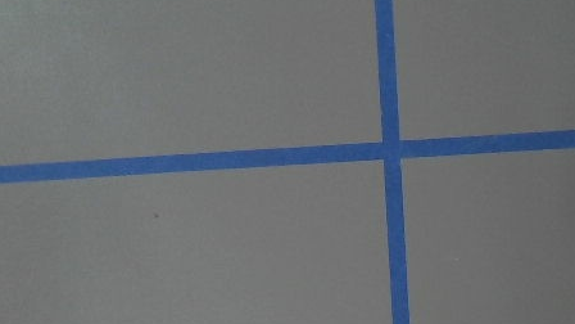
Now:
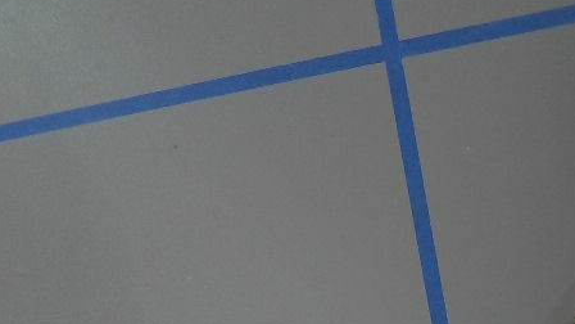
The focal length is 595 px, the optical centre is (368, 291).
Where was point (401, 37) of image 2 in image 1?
[402, 138]
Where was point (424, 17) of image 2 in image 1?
[428, 120]
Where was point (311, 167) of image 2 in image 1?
[294, 256]
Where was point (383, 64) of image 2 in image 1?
[381, 162]
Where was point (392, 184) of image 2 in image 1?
[375, 284]
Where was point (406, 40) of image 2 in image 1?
[407, 141]
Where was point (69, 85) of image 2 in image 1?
[53, 137]
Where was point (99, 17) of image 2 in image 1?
[93, 72]
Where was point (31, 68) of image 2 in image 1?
[15, 114]
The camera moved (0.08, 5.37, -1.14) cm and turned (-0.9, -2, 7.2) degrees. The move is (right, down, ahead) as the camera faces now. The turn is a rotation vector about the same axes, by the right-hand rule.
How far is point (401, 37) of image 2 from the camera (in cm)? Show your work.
Match in image 1: (402, 138)
Lens distortion: small
Corrected for the turn = (402, 138) rotated by (0.9, 2, -7.2) degrees = (403, 123)
Disparity in y = 123 - 37 = 86 px
Pixels from centre = 123 - 291 = -168 px
Depth = (focal length * move down - pixels from centre * move ahead) / disparity = (595 * 5.37 - (-168) * (-1.14)) / 86 = (3195.15 - 191.52) / 86 = 3003.63 / 86 = 34.9 cm
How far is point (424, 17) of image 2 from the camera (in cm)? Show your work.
Match in image 1: (428, 120)
Lens distortion: small
Corrected for the turn = (428, 120) rotated by (0.9, 2, -7.2) degrees = (427, 102)
Disparity in y = 102 - 17 = 85 px
Pixels from centre = 102 - 291 = -189 px
Depth = (focal length * move down - pixels from centre * move ahead) / disparity = (595 * 5.37 - (-189) * (-1.14)) / 85 = (3195.15 - 215.46) / 85 = 2979.69 / 85 = 35.1 cm
